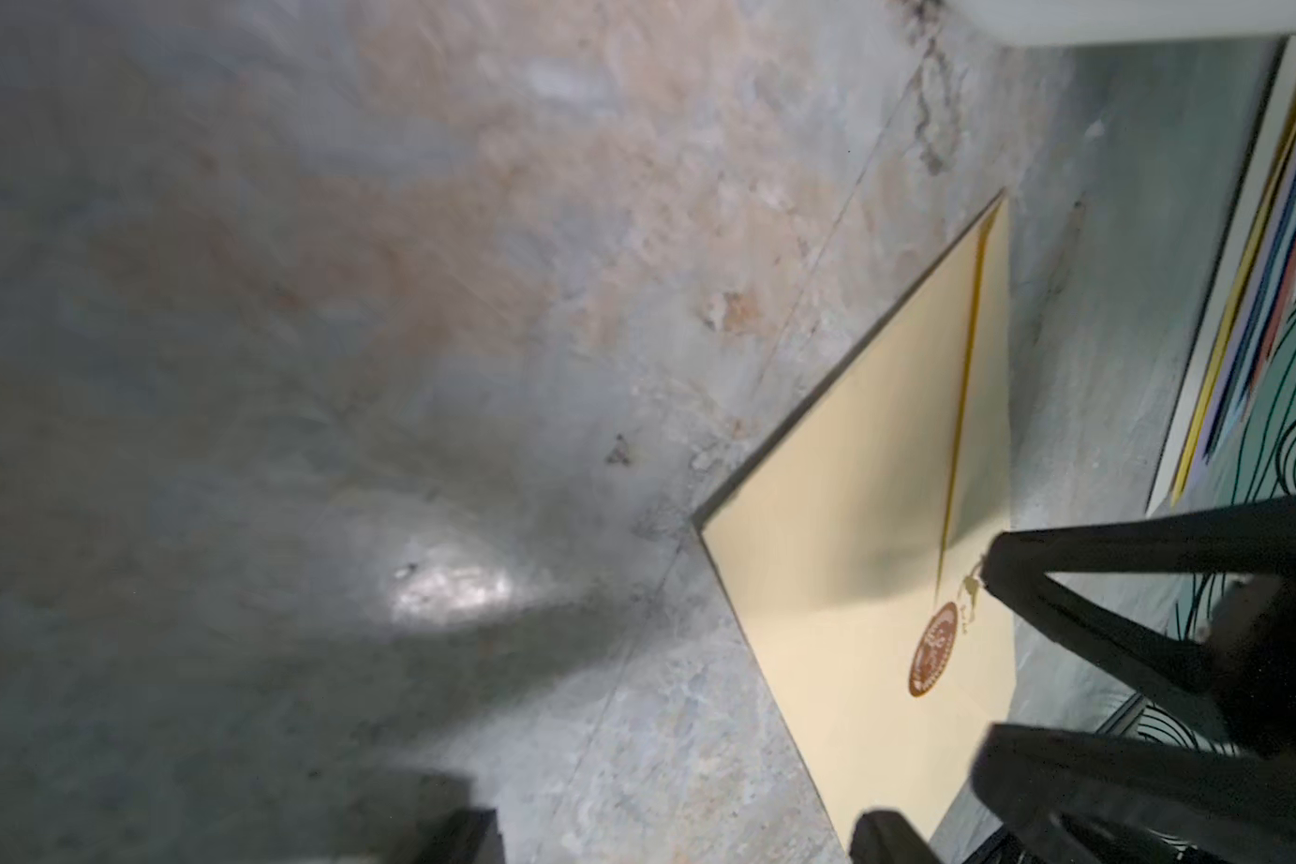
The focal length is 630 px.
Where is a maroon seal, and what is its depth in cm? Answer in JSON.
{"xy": [941, 634], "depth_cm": 20.5}
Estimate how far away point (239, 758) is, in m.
0.071
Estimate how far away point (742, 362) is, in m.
0.107
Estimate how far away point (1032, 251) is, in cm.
16.7
